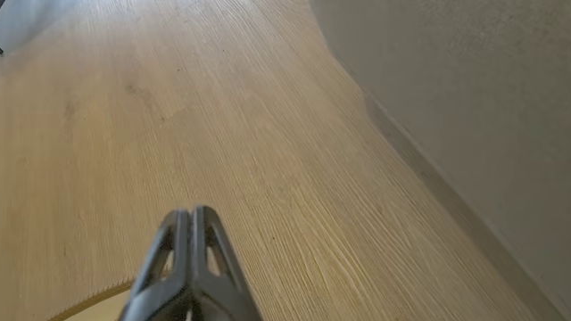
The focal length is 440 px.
[request] If I'm looking through this camera, how far away is the spot at pixel (478, 118)? Round it.
[reply] 0.29 m
[request] Which is more close to camera, the spot at pixel (547, 129) or the spot at pixel (70, 183)?
[reply] the spot at pixel (547, 129)
[request] What's the depth of the spot at pixel (390, 146) in this frame? Round it.
[reply] 0.61 m
[request] How far into the scene is the spot at pixel (441, 300), counting from the camera? Round it.
[reply] 0.49 m
[request] So is the spot at pixel (199, 133) further from the camera than 0.4 m, would you say? Write 1 for yes and 0 for no.
[reply] 1
[request] i need the depth for the spot at pixel (541, 52)
Round it.
[reply] 0.22 m
